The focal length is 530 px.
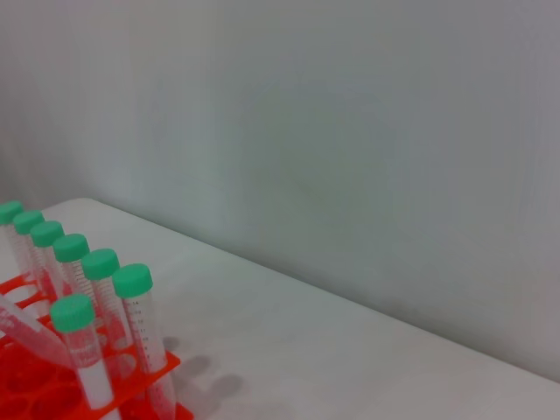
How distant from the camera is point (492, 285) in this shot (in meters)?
0.431

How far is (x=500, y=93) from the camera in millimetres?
367

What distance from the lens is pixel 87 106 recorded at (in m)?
0.712

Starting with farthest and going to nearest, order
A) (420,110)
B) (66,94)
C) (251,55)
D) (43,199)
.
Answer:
(43,199) > (66,94) > (251,55) > (420,110)

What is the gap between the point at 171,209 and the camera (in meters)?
0.690

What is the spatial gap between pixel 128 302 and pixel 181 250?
324 millimetres

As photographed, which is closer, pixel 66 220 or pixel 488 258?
pixel 488 258

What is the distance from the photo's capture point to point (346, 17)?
0.417m

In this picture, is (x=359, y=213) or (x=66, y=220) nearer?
(x=359, y=213)

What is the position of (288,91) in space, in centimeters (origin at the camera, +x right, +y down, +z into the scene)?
(0.2, -10.9, 48.2)

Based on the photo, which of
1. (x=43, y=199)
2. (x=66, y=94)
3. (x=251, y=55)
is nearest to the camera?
(x=251, y=55)

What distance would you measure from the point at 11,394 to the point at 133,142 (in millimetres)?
377

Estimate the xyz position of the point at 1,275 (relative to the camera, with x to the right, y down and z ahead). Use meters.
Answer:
(-0.349, 0.078, 0.657)

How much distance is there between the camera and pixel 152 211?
28.41 inches

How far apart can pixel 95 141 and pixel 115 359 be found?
1.407ft

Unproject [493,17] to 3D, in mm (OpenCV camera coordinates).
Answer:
(137, -127, 352)

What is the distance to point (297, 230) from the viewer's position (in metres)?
0.551

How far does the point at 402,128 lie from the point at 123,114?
38.6 centimetres

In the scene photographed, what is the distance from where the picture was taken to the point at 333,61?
439mm

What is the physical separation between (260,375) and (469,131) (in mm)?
258

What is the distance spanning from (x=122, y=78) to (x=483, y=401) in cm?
51.3

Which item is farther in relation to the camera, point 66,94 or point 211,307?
point 66,94

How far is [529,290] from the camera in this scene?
0.412 meters
